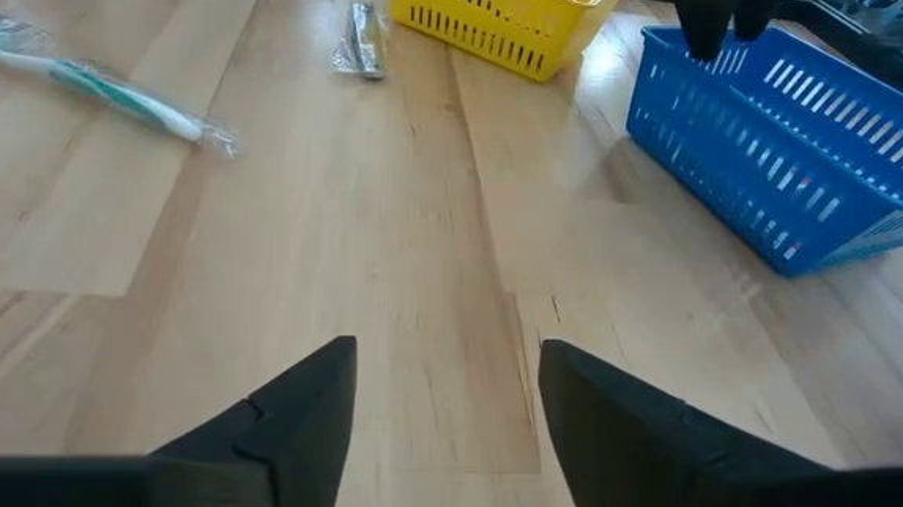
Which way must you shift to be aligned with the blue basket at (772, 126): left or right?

right

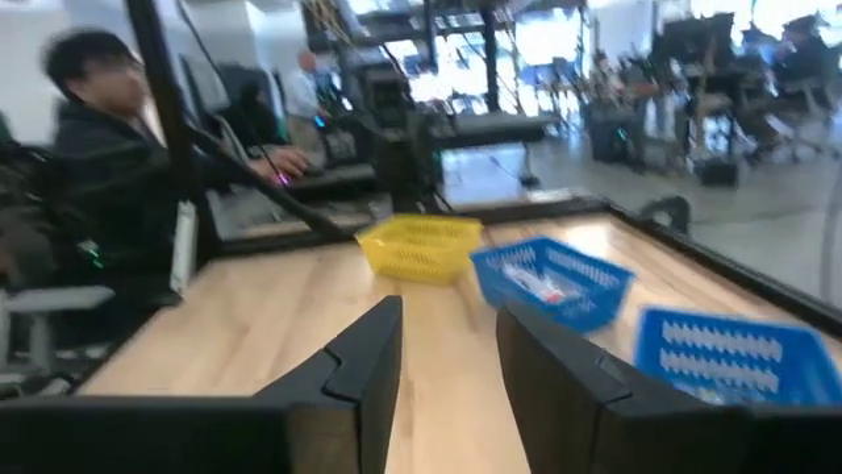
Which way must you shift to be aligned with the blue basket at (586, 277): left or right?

right

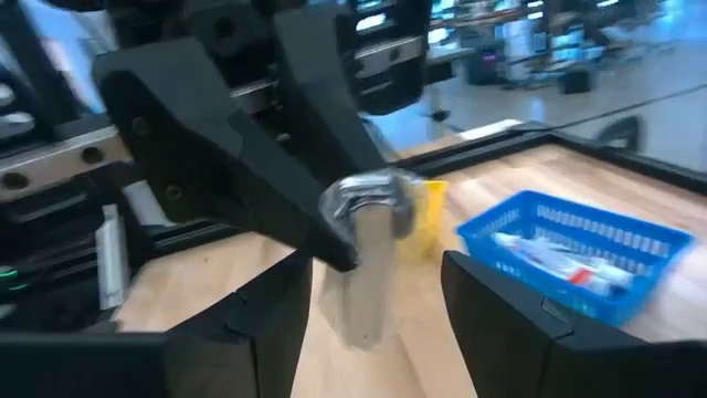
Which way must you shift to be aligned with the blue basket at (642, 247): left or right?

right

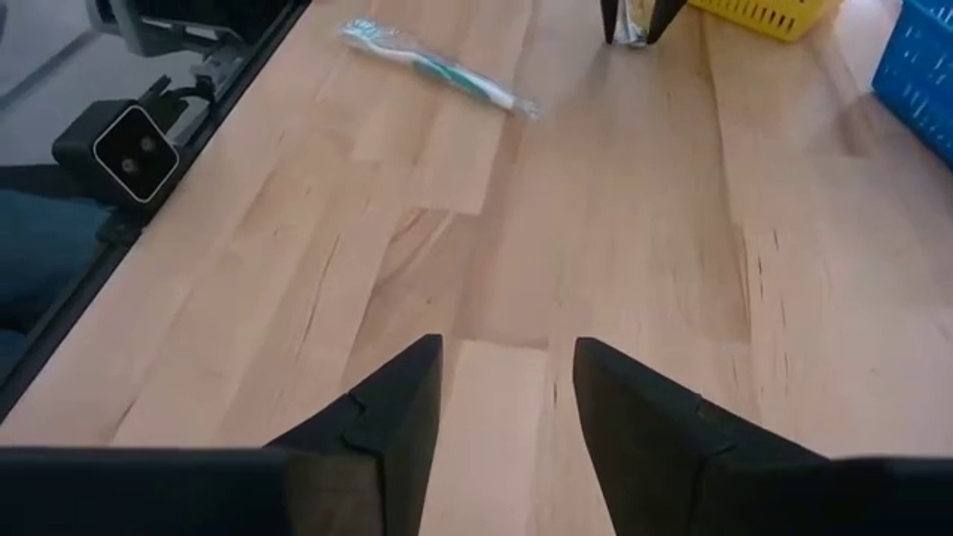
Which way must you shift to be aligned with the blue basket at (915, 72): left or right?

right

